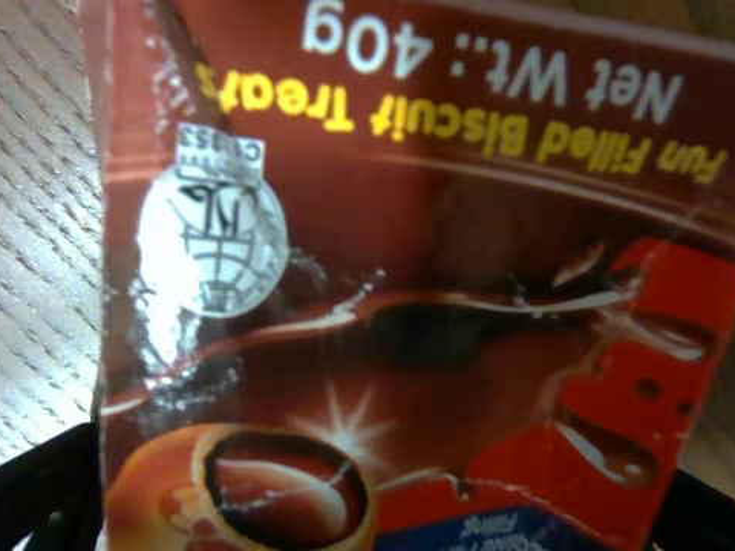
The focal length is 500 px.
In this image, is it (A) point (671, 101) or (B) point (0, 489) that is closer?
(A) point (671, 101)

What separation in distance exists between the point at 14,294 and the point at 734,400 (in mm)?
139

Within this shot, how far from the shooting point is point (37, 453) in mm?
74

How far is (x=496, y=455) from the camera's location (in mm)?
50

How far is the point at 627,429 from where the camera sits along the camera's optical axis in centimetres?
5.3

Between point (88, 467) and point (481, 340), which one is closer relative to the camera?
point (481, 340)

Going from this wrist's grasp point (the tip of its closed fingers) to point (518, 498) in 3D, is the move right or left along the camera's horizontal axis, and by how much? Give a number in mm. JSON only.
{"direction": "right", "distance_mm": 22}

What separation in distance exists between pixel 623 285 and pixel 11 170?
0.293ft

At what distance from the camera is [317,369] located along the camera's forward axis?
4.4 cm

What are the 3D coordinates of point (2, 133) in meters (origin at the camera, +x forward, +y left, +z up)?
(0.076, 0.059, 0.023)

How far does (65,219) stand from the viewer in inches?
3.17

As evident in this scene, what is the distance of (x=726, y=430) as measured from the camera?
0.106 meters

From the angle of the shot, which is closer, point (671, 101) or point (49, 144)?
point (671, 101)

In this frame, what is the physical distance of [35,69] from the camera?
7.3 cm

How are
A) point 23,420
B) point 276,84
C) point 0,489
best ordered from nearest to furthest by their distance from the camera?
point 276,84 → point 0,489 → point 23,420

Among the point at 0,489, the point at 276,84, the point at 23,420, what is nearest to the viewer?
the point at 276,84

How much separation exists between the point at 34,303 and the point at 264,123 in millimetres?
71

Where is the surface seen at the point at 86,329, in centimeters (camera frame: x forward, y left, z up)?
(8.7, 5.1, -1.0)

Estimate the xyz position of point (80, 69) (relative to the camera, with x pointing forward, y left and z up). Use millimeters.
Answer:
(74, 44, 32)

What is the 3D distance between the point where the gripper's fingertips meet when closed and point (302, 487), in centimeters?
5.0

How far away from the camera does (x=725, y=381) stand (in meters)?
0.102

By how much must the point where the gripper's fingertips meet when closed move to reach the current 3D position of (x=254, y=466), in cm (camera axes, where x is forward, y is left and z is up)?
(-4.9, 0.4, 1.6)

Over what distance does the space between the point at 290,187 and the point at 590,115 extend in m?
0.025

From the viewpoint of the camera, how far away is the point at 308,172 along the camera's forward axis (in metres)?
0.040
